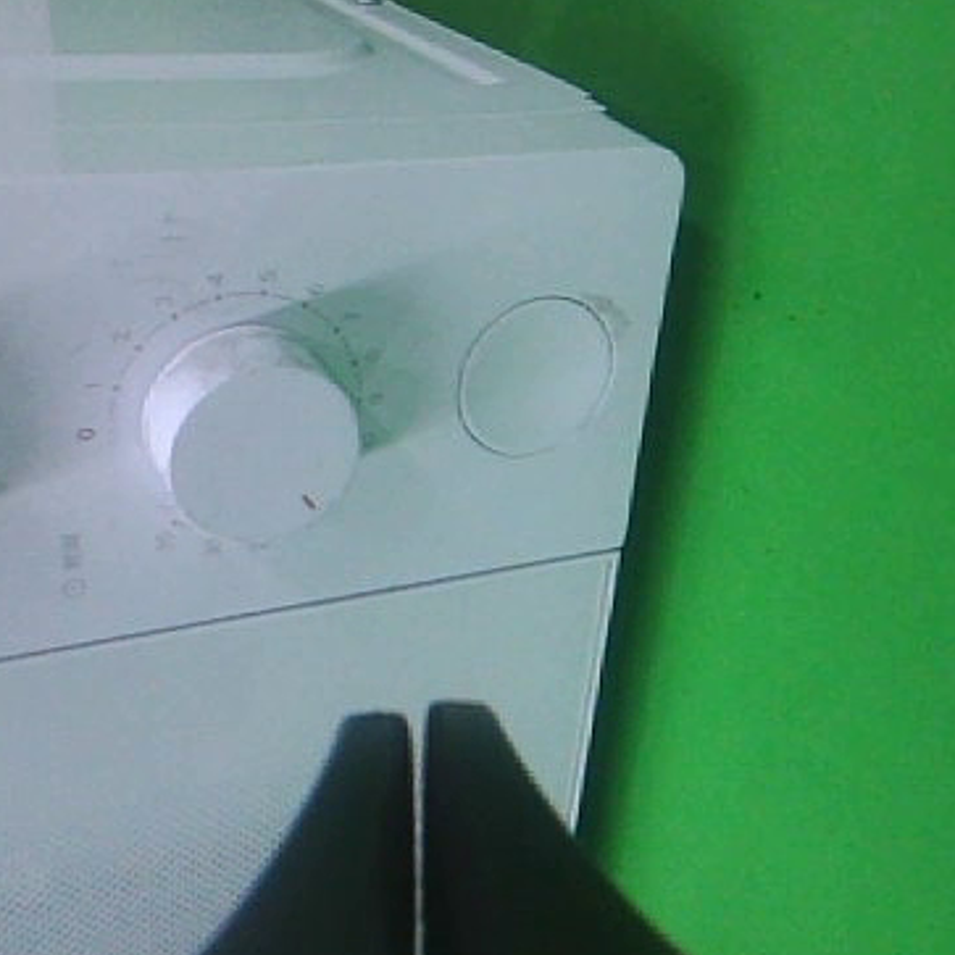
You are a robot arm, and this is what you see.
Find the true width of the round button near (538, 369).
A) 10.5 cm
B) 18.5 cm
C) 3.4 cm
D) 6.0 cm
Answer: C) 3.4 cm
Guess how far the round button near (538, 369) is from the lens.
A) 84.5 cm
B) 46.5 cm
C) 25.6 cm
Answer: C) 25.6 cm
